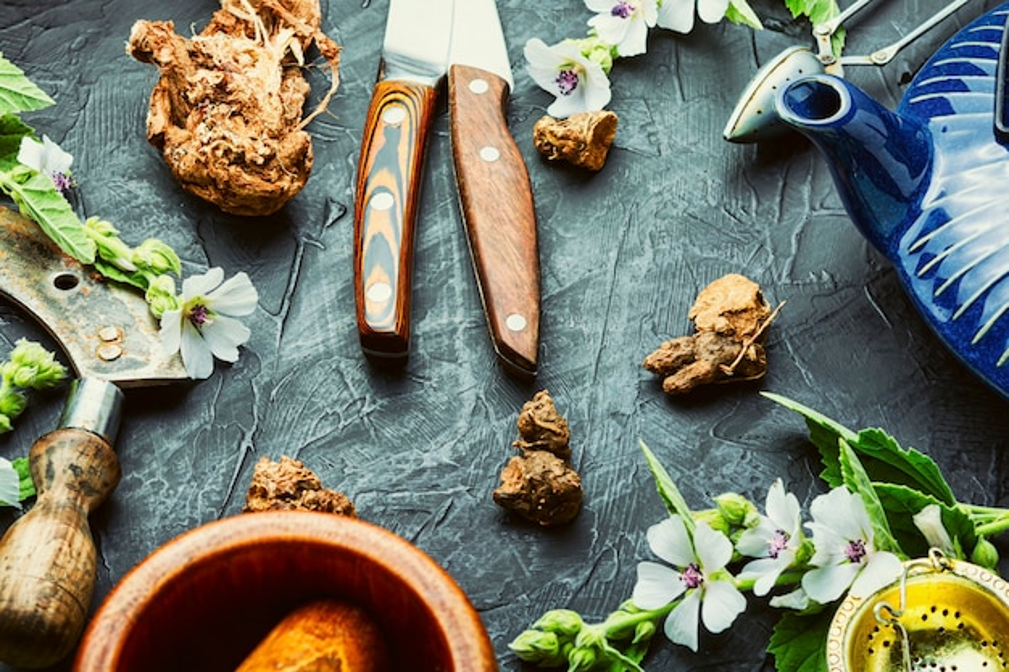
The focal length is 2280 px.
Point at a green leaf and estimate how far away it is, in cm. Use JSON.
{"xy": [871, 455], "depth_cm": 73.3}
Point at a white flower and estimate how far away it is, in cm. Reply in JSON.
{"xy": [689, 580], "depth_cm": 71.3}
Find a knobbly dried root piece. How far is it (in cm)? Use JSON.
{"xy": [718, 339], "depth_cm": 77.4}
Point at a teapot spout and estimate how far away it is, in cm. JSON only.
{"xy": [863, 152], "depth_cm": 74.7}
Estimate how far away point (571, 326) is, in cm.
79.3
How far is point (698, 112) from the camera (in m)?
0.849
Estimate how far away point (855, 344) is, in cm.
78.7
